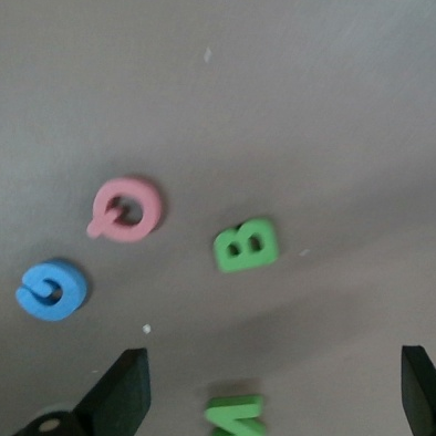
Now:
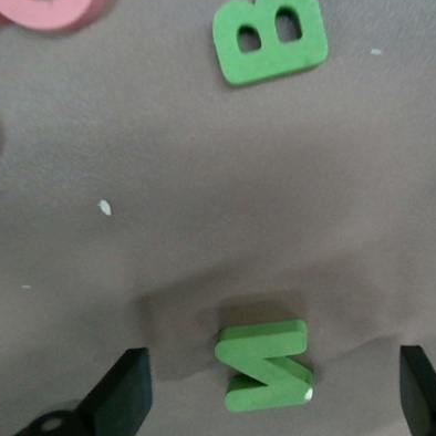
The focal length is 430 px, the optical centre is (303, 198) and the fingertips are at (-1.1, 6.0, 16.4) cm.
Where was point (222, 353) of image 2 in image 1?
[209, 415]
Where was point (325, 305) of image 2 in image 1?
[273, 388]
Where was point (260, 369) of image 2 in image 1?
[231, 425]
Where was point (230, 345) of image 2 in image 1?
[214, 410]
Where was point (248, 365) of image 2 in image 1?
[224, 422]
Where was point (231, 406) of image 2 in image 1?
out of view
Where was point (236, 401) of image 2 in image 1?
out of view
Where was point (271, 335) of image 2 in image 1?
[239, 405]
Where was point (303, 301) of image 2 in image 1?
[260, 385]
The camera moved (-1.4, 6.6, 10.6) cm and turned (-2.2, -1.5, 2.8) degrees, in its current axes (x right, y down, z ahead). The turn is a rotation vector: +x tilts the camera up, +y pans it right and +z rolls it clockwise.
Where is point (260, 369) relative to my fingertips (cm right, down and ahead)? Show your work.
Match in image 1: (231, 425)
Lens distortion: small, but the shift is too small to rely on once the turn is undone
Depth ≈ 14.8 cm
Right of the camera = (x - centre x) · depth / focal length = (260 - 303) · 14.8 / 430 = -1.5 cm
Down from the camera = (y - centre y) · depth / focal length = (369 - 198) · 14.8 / 430 = 5.9 cm
Offset = (right, down, depth) - fingertips = (-1.5, 5.9, 14.8) - (-1.1, 6.0, 16.4) = (-0.4, -0.1, -1.6) cm
Between the fingers? yes
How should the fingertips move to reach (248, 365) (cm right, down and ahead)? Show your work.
Match in image 1: (224, 422)
Lens distortion: small, but the shift is too small to rely on once the turn is undone
Depth ≈ 14.7 cm
Right of the camera = (x - centre x) · depth / focal length = (248 - 303) · 14.7 / 430 = -1.9 cm
Down from the camera = (y - centre y) · depth / focal length = (365 - 198) · 14.7 / 430 = 5.7 cm
Offset = (right, down, depth) - fingertips = (-1.9, 5.7, 14.7) - (-1.1, 6.0, 16.4) = (-0.8, -0.3, -1.7) cm
Between the fingers? yes
